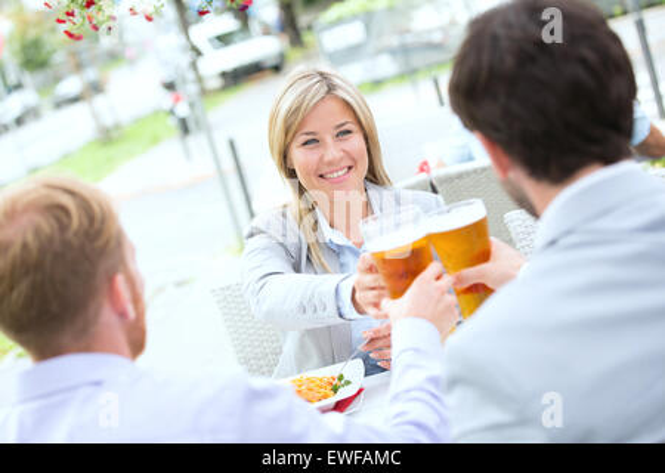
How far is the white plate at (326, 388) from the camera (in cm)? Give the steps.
Edge pixels: (294, 390), (364, 368)
Real span ~ 19.7 cm
Span in the image = sqrt((364 - 294)**2 + (390 - 368)**2) = 73 px
Focal length ~ 780 px
Depth = focal length * real span / span in the image = 780 * 19.7 / 73 = 210.5 cm
